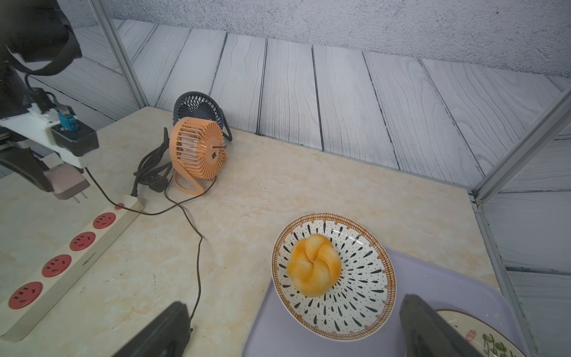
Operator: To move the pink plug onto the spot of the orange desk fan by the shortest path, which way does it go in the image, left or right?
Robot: right
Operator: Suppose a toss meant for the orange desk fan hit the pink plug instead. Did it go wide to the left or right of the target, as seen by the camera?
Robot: left
